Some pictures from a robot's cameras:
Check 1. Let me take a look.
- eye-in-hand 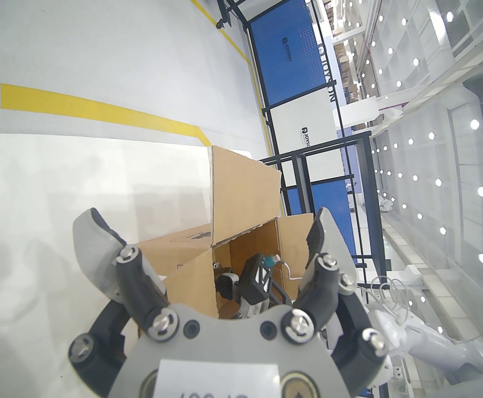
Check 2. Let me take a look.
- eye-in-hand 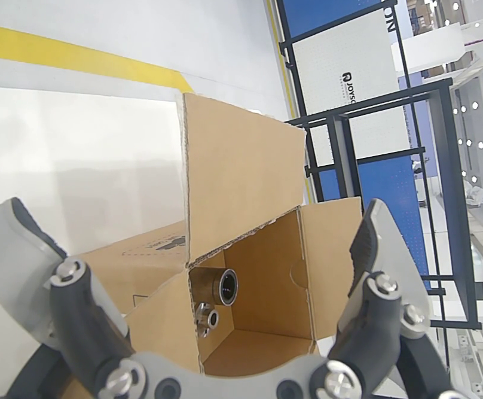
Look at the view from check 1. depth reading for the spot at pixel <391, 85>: 3.80 meters.
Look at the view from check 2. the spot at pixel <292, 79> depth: 3.04 meters.
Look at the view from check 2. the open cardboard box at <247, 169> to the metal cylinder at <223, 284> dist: 0.20 meters.
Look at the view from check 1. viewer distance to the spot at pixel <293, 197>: 3.01 meters.
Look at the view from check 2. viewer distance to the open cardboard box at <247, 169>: 0.27 meters.
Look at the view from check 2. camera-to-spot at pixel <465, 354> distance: 4.38 meters.
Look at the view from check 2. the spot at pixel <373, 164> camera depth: 2.89 meters.
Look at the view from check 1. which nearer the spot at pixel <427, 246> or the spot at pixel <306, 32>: The spot at pixel <306, 32>.
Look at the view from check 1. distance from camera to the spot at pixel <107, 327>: 0.07 meters.
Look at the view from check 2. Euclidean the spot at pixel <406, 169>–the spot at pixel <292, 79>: 1.47 meters.
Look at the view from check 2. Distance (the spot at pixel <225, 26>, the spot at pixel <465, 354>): 5.63 meters.
